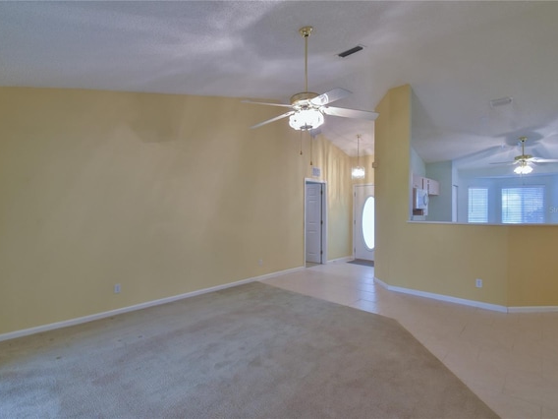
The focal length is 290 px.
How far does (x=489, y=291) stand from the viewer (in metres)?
4.04

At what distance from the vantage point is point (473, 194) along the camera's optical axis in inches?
350

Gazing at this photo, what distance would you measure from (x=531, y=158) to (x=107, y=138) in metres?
7.42

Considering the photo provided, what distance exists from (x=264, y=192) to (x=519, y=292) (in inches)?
162

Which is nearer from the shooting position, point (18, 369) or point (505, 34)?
point (18, 369)

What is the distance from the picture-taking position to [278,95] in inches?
205

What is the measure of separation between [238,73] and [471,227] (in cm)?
384

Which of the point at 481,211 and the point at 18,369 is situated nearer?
the point at 18,369

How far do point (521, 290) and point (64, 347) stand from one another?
5.45 m

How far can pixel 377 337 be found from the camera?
3095mm

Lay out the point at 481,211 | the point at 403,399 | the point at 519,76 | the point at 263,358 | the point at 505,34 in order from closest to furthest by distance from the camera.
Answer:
the point at 403,399, the point at 263,358, the point at 505,34, the point at 519,76, the point at 481,211

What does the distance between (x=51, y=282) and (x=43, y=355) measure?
88cm

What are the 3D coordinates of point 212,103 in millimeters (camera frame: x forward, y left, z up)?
(4741, 1100, 1741)

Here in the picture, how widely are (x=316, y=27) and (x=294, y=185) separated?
144 inches

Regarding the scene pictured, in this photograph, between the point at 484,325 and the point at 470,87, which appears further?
the point at 470,87

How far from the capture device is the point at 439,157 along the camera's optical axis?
7.81 metres

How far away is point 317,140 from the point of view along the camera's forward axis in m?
6.84

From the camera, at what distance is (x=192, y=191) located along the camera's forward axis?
4.51 meters

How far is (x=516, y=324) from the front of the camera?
349 centimetres

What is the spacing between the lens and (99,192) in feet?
11.8

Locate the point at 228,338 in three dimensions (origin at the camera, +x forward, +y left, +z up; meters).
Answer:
(3.06, 0.54, -1.37)

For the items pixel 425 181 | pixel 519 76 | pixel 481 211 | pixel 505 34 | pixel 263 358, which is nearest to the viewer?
pixel 263 358

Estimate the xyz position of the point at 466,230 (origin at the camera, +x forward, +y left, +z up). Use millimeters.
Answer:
(4216, -2663, -302)
